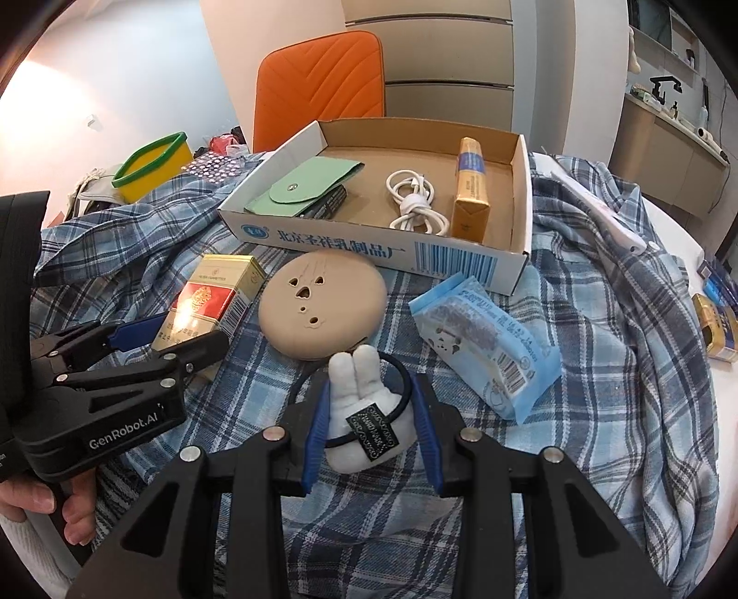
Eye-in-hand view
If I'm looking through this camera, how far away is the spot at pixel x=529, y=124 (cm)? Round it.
The camera is 109 cm from the spot at pixel x=529, y=124.
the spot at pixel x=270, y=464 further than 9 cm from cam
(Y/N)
N
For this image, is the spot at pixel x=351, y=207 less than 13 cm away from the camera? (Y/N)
N
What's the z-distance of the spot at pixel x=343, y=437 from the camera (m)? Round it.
0.10 m from the camera.
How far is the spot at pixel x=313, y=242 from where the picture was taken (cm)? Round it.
Close to 20 cm.
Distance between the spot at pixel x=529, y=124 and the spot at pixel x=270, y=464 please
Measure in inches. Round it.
approx 67 in
